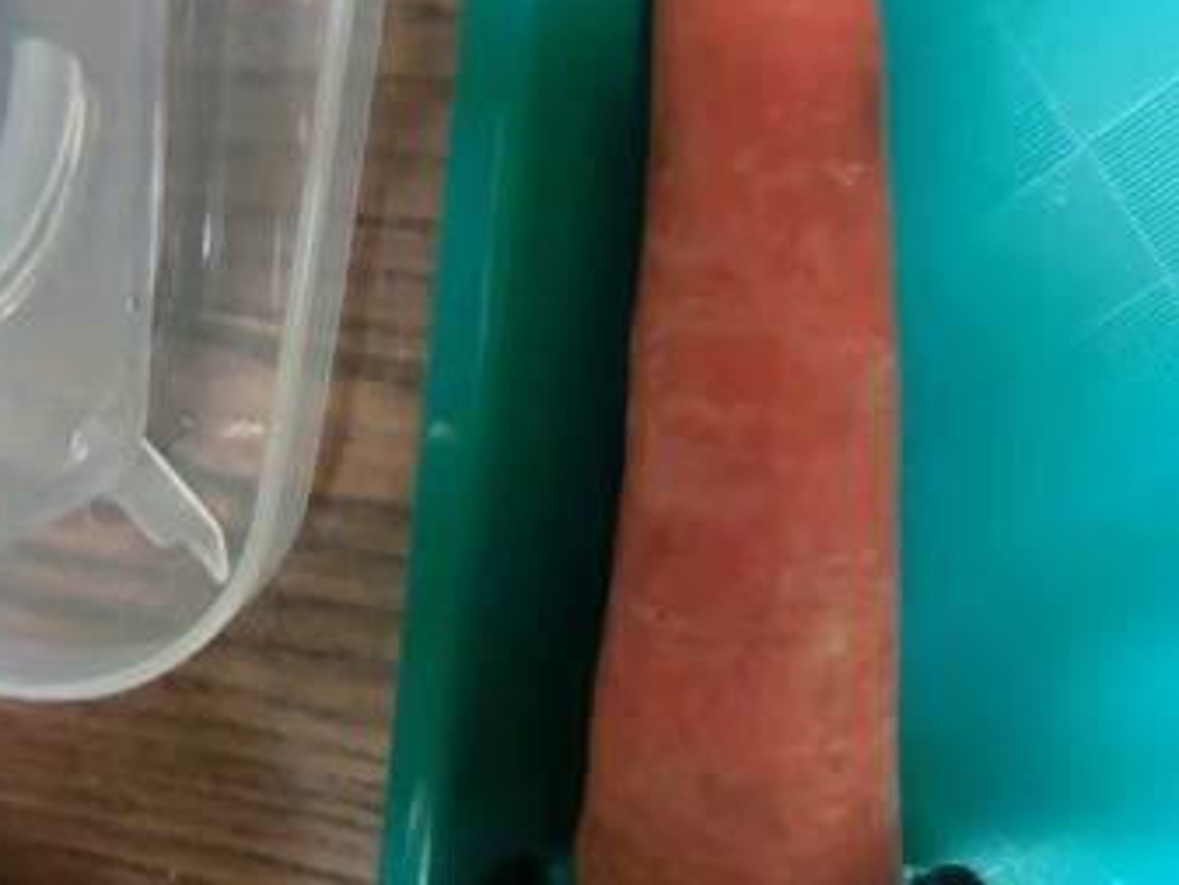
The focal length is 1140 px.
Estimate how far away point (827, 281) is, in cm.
7.9
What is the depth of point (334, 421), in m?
0.101
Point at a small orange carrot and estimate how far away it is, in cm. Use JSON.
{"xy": [736, 477], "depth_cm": 7.9}
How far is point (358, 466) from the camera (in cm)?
10.2
